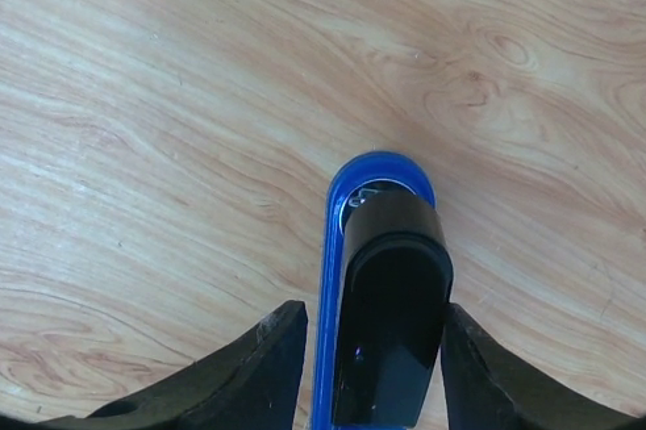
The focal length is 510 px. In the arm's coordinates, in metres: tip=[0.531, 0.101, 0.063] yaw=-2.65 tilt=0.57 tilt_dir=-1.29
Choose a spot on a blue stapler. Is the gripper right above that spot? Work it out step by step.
Blue stapler: pixel (387, 268)
Spot straight below the gripper: (371, 313)
Gap right in the image ≈ 0.002 m
Gap up in the image ≈ 0.021 m
Image right, in the arm's axes = (cos(yaw), sin(yaw)) = (cos(-2.65), sin(-2.65)) = (-0.882, -0.472)
Image up, in the arm's axes = (-sin(yaw), cos(yaw)) = (0.472, -0.882)
Move = gap right × image right + gap up × image up = 0.002 × (-0.882, -0.472) + 0.021 × (0.472, -0.882) = (0.008, -0.019) m
Target = tip + move = (0.531, 0.101) + (0.008, -0.019) = (0.539, 0.082) m
Distance to move = √(0.008² + (-0.019)²) = 0.021 m
Lined up (within 0.02 m)? 0.021 ≥ 0.02, so no
